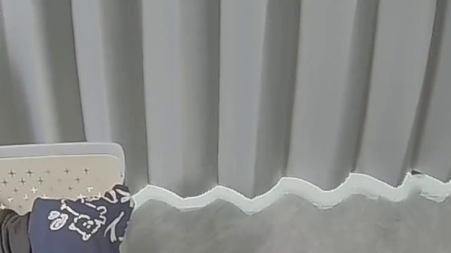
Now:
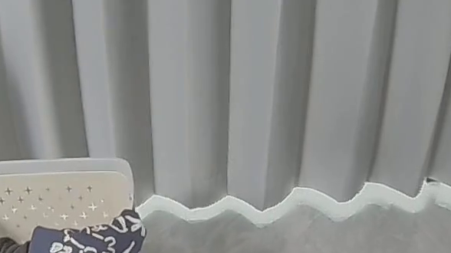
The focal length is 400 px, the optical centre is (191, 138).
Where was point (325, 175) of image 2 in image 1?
[311, 166]
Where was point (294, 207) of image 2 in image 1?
[281, 196]
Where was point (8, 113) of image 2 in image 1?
[10, 102]
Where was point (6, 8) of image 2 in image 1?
[10, 5]
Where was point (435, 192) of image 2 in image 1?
[418, 184]
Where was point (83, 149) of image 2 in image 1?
[80, 135]
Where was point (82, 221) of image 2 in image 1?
[78, 197]
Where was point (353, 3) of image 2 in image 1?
[335, 1]
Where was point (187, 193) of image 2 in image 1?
[179, 181]
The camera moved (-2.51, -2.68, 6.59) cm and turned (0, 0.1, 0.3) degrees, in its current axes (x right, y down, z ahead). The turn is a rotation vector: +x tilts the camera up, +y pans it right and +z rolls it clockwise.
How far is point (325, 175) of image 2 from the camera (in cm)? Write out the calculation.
Same point in image 1: (311, 166)
Lens distortion: too large to triangulate
Depth ≈ 112.5 cm
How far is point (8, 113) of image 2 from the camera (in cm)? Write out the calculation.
Same point in image 1: (10, 102)
Lens distortion: too large to triangulate
Depth ≈ 104.7 cm
